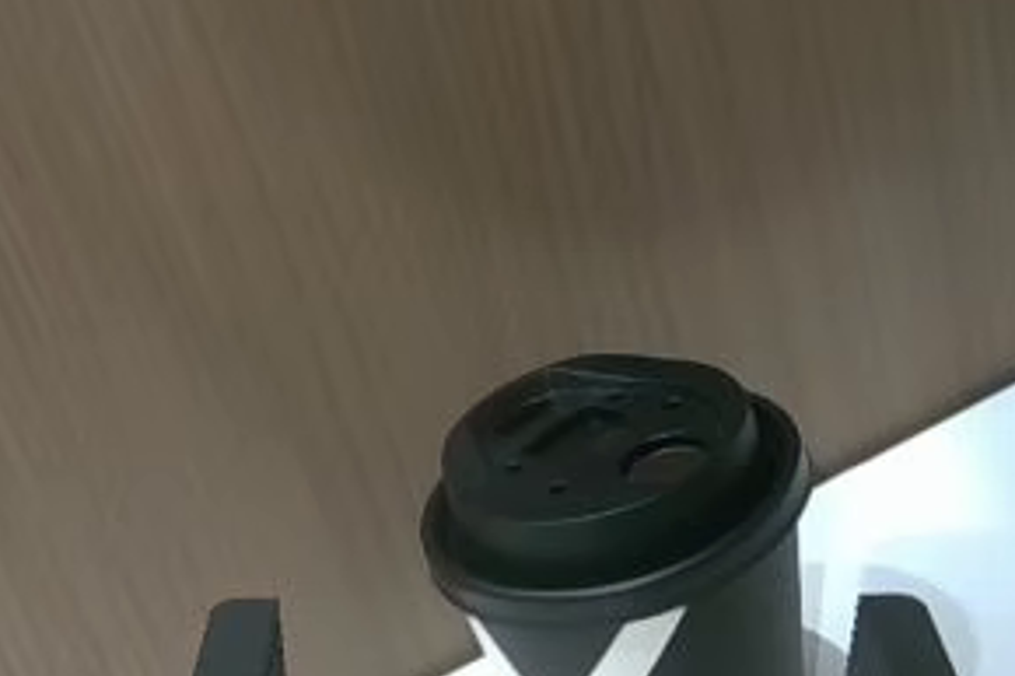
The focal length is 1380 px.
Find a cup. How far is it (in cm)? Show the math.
Location: (610, 513)
Endpoints: (462, 610), (798, 615)
Apparent span = √((798 − 462)² + (615 − 610)²) = 336 px
True span ≈ 7.6 cm
Depth = focal length × true span / apparent span = 1380 × 7.6 / 336 = 31.2 cm
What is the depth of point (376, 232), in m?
0.381
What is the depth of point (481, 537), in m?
0.298
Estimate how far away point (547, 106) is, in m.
0.391
